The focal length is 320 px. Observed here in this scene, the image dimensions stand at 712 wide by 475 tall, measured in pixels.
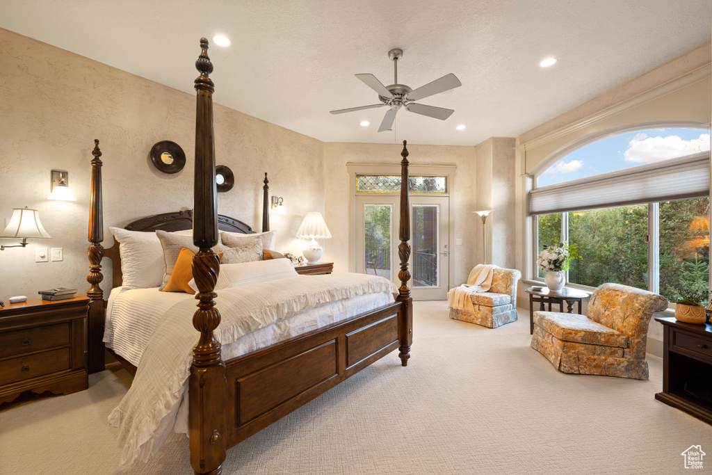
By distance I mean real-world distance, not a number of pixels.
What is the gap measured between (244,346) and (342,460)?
83 centimetres

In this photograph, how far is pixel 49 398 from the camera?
244 cm

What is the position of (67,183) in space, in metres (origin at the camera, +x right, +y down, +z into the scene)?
(-2.60, -0.48, 2.90)

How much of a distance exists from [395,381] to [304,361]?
105 centimetres

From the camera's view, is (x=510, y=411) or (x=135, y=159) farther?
(x=135, y=159)

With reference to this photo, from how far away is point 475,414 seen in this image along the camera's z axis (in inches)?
86.9

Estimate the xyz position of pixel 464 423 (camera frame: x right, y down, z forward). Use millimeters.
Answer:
(711, 1218, 2105)

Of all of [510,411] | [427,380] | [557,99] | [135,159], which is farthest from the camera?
[557,99]

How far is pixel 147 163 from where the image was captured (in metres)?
3.43

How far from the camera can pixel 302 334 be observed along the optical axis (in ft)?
6.73

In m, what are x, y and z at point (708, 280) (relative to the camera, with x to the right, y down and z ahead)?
(3.23, 0.39, 2.95)

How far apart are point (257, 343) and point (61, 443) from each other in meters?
1.35

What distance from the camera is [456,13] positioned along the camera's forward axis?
2.43 meters

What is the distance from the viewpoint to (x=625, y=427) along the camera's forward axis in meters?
2.04

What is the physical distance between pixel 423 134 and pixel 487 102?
145cm

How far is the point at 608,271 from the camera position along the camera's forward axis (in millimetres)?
4023

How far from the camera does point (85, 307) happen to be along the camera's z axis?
8.47ft

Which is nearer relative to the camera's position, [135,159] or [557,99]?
[135,159]

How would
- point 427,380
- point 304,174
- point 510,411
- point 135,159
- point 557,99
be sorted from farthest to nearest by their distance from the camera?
point 304,174, point 557,99, point 135,159, point 427,380, point 510,411

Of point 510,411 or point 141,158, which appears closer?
point 510,411

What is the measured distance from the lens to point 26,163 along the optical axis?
8.84ft

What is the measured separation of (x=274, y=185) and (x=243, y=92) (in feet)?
4.68

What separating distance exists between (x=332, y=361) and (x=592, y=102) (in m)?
4.37
